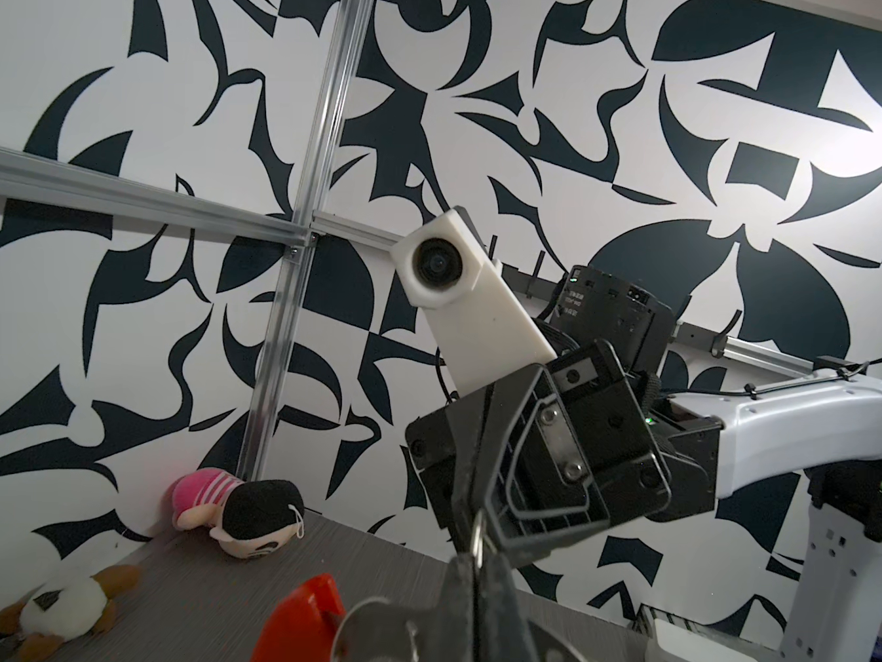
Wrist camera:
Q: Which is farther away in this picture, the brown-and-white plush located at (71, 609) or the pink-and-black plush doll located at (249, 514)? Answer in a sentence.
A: Measured from the camera, the farther of the brown-and-white plush located at (71, 609) and the pink-and-black plush doll located at (249, 514) is the pink-and-black plush doll.
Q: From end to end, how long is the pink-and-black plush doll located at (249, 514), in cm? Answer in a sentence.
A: The true length of the pink-and-black plush doll located at (249, 514), not its pixel size, is 18.2 cm.
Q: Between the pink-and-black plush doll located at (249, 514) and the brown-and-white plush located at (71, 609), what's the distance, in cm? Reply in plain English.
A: Straight-line distance, the pink-and-black plush doll located at (249, 514) to the brown-and-white plush located at (71, 609): 18.0 cm.
